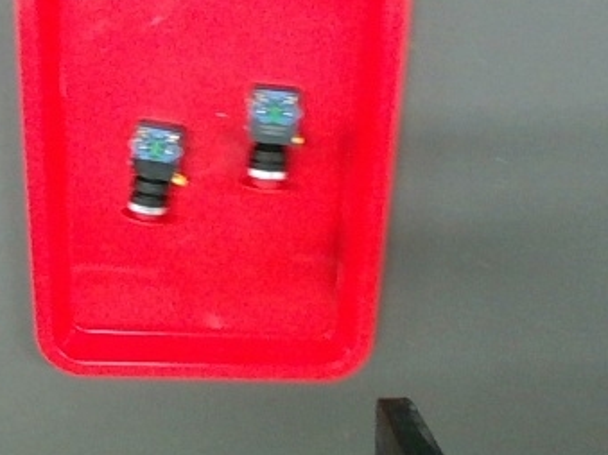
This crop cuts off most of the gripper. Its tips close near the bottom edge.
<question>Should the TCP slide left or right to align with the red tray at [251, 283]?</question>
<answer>right</answer>
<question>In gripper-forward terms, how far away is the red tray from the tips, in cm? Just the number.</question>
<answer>38.8</answer>
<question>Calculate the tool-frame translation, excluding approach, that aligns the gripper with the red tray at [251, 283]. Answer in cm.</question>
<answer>right 3.6, then down 5.2</answer>
